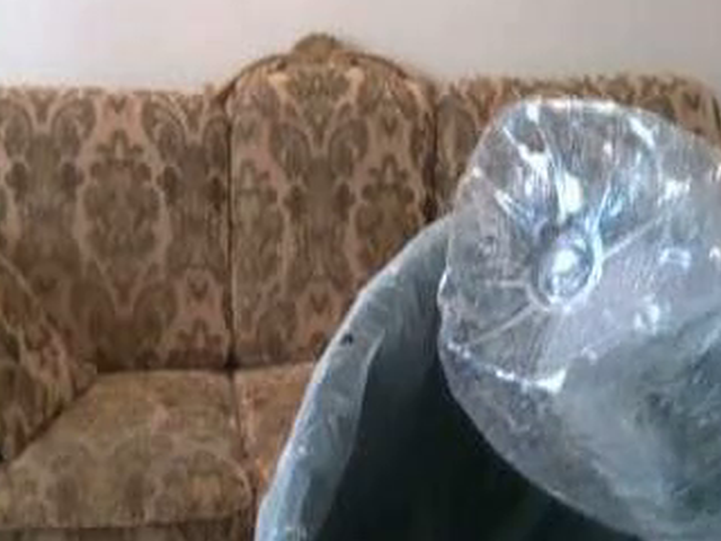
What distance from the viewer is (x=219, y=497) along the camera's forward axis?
1264 mm

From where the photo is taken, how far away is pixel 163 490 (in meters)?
1.244

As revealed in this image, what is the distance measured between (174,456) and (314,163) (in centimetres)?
76.3

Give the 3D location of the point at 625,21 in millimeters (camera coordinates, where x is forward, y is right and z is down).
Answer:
(2374, 757, -544)

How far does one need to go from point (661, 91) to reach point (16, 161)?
1659mm

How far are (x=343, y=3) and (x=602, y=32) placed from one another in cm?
78.0

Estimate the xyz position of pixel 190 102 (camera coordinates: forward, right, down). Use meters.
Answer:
(1.845, -0.436, -0.322)

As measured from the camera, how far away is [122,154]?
175.8cm

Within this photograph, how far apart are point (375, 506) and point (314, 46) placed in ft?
6.171

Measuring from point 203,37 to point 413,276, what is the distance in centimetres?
194.2

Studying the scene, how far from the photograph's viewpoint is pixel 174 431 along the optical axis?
1.402 meters

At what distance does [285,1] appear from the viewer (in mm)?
2120

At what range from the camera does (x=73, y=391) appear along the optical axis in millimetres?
1527

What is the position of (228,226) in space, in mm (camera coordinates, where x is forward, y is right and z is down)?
(1841, -339, -86)

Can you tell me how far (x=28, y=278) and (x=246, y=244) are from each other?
543 mm

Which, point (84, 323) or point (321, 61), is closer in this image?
point (84, 323)

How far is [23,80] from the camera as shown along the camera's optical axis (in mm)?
1955

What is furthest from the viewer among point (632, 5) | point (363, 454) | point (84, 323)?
point (632, 5)

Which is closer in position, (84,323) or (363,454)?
(363,454)

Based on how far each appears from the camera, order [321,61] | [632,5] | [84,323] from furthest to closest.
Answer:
1. [632,5]
2. [321,61]
3. [84,323]

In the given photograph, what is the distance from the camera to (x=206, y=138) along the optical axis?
183.1cm

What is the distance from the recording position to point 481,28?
2.271 m

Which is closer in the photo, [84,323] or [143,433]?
[143,433]
